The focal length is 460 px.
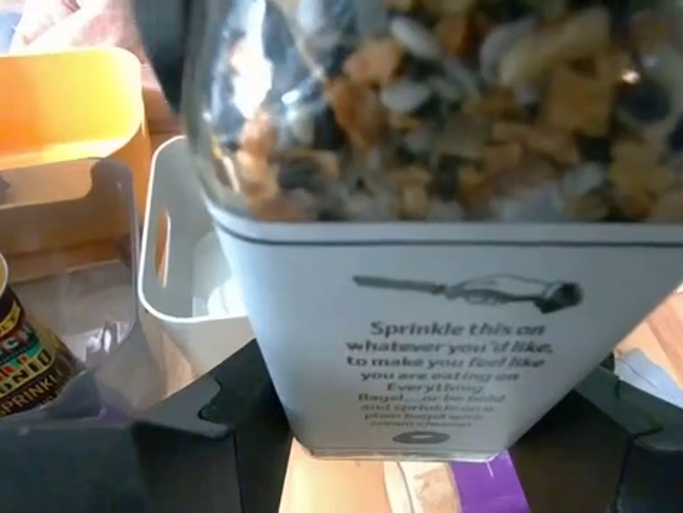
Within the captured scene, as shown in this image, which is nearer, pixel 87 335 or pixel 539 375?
pixel 539 375

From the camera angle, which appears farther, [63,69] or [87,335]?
[63,69]

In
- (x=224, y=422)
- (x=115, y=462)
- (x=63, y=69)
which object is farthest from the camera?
(x=63, y=69)

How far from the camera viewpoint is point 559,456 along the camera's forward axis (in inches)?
2.89

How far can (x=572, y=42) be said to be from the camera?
3.6 centimetres

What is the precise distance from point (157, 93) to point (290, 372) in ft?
1.275

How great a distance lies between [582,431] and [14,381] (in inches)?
8.94

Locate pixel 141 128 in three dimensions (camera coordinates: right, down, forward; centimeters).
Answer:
(-13.0, -8.3, 29.9)

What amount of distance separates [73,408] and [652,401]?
214 millimetres

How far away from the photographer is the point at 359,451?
10.0 centimetres

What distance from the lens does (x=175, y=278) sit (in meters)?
0.270

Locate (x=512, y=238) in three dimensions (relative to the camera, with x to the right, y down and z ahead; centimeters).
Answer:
(1.7, -0.2, 4.5)

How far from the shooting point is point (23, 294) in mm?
299

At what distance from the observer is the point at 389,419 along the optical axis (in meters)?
0.083

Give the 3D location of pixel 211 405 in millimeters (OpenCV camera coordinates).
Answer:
(-18, 21, 65)

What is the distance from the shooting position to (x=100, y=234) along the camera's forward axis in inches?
12.02

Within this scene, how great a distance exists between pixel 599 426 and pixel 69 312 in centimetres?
31.0

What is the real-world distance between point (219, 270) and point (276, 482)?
0.811 feet

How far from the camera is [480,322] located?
0.184 ft

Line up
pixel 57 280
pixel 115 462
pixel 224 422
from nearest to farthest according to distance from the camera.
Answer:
1. pixel 115 462
2. pixel 224 422
3. pixel 57 280

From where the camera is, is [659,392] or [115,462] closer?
[115,462]

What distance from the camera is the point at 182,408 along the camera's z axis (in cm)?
6.3

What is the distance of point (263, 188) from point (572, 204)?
28 mm
